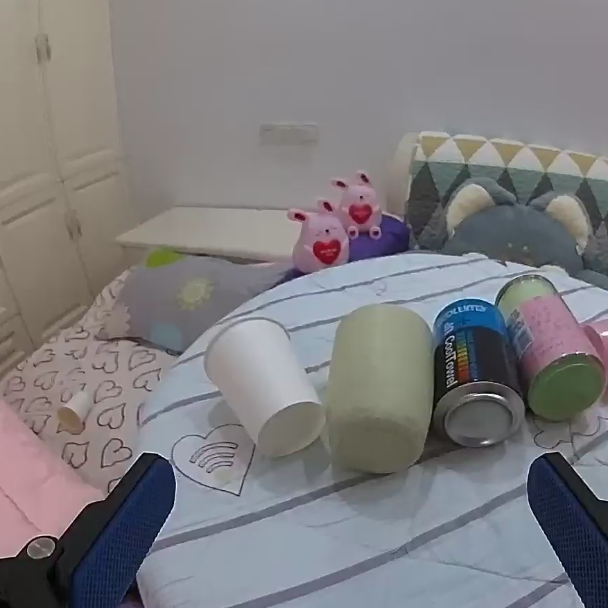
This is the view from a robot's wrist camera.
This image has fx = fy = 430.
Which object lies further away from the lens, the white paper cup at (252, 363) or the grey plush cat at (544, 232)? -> the grey plush cat
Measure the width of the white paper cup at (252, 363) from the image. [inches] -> 2.2 inches
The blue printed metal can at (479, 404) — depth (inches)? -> 10.5 inches
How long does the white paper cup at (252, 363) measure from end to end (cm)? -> 10.4 centimetres
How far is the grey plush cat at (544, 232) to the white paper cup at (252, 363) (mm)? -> 846 millimetres
